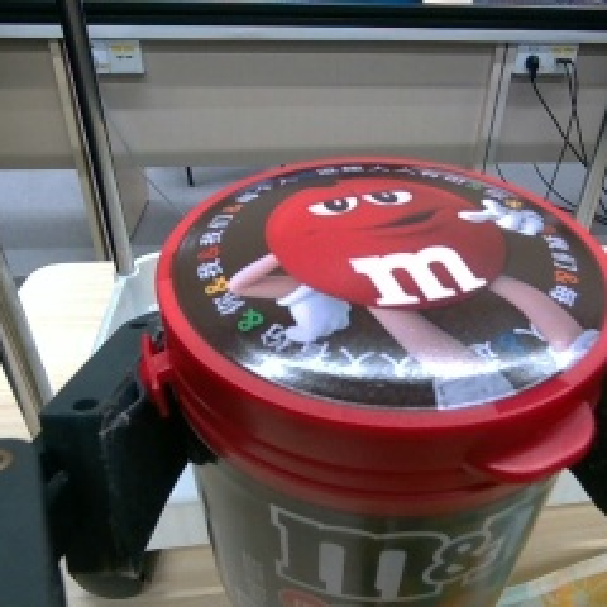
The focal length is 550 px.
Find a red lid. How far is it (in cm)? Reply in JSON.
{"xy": [393, 309], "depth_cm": 6.8}
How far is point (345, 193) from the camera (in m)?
0.092
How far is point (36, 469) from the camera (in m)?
0.062
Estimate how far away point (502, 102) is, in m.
1.597
